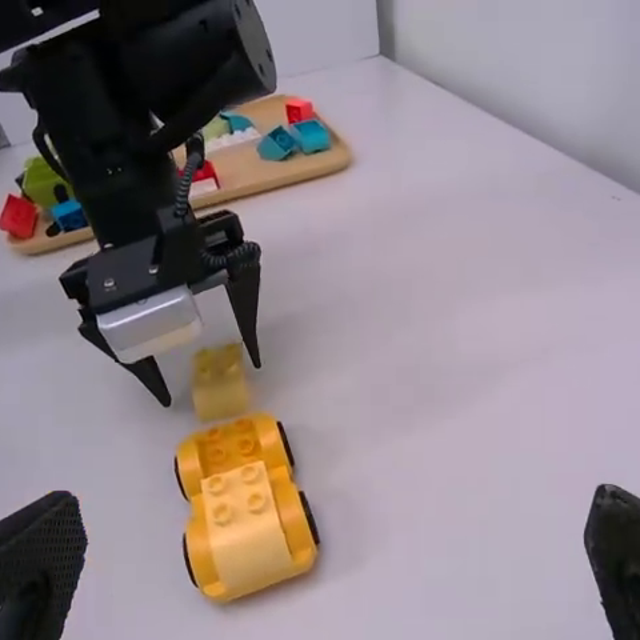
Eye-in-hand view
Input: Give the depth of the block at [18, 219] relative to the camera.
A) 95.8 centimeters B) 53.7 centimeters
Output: B
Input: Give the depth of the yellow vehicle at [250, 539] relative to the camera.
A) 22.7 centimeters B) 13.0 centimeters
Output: A
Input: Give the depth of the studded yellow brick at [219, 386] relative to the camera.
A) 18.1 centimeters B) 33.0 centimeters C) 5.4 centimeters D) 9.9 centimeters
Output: B
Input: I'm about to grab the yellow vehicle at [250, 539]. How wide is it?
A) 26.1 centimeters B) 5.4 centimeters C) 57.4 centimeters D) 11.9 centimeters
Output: B
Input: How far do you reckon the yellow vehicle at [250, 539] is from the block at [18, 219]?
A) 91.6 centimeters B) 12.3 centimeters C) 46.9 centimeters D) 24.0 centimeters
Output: C
